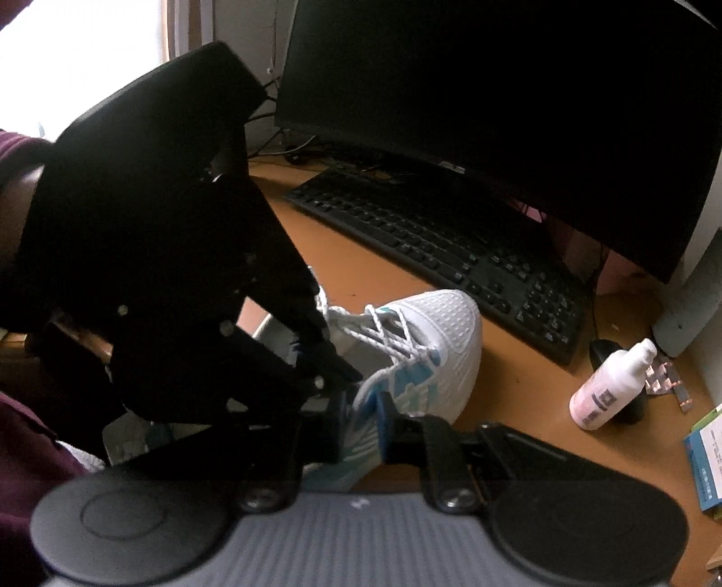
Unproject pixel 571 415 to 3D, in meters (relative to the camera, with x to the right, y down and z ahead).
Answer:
(0.204, 0.093, 0.271)

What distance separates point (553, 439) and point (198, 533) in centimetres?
30.2

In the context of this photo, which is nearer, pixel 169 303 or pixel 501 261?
pixel 169 303

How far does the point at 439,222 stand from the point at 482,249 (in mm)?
68

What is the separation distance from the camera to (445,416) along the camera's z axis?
238 millimetres

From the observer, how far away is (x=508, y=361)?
1.021ft

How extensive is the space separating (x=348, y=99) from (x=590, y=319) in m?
0.407

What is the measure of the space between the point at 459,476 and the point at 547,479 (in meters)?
0.020

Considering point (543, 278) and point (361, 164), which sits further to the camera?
point (361, 164)

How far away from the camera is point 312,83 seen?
14.35 inches

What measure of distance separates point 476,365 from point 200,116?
0.826 ft

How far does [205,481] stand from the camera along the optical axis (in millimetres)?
56

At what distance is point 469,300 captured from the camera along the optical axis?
0.942ft

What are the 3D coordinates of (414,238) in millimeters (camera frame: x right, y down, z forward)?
(66, -97, 397)

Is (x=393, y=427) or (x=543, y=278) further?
(x=543, y=278)

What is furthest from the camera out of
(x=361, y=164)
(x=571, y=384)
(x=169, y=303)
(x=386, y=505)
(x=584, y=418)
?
(x=361, y=164)

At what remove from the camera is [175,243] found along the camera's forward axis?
0.354ft

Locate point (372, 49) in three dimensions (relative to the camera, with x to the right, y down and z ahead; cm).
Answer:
(1.4, -31.3, 30.1)

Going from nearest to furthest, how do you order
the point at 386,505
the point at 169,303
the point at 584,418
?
1. the point at 386,505
2. the point at 169,303
3. the point at 584,418

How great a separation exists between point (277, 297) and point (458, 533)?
140 millimetres

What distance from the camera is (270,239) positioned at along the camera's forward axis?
0.161 metres

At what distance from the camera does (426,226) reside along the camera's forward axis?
0.412 metres

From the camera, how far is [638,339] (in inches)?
13.42
